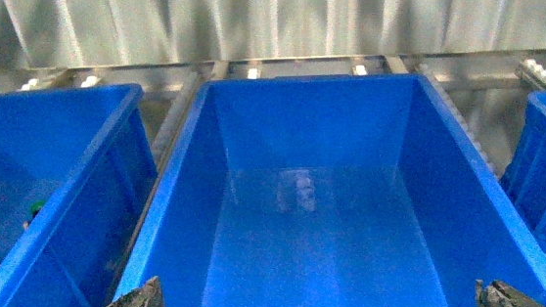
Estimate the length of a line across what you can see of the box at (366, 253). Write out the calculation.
True size ~ 35.0 cm
Opposite edges: (130, 257), (542, 251)
Apparent size = sqrt((542 - 130)**2 + (257 - 251)**2) = 412 px
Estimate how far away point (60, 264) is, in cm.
39.3
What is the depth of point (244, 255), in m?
0.573
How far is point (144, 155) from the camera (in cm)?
64.2
